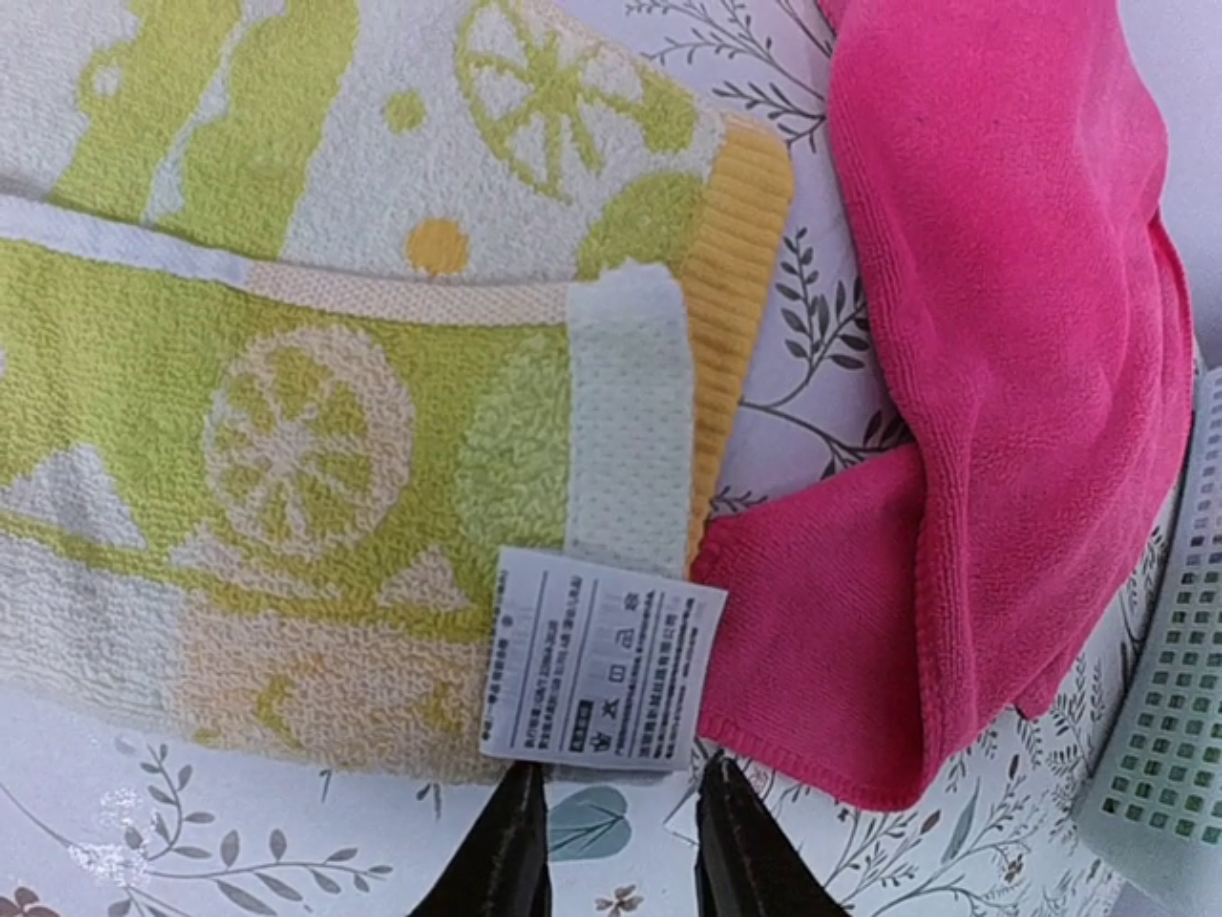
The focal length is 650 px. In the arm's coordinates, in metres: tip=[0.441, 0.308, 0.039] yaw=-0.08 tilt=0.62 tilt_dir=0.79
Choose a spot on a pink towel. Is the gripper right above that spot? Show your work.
Pink towel: pixel (919, 593)
Going straight down, the gripper lands at: (575, 741)
Error right in the image ~ 0.085 m
Error up in the image ~ 0.019 m
Image right, in the arm's axes = (cos(yaw), sin(yaw)) = (cos(-0.08), sin(-0.08)) = (0.997, -0.080)
Image up, in the arm's axes = (-sin(yaw), cos(yaw)) = (0.080, 0.997)
Move = error right * image right + error up * image up = 0.085 * (0.997, -0.080) + 0.019 * (0.080, 0.997) = (0.086, 0.012) m
Goal = tip + move = (0.441, 0.308) + (0.086, 0.012) = (0.527, 0.320) m
Distance to move = sqrt(0.086**2 + 0.012**2) = 0.087 m
Lined up (within 0.02 m)? 0.087 >= 0.02, so no
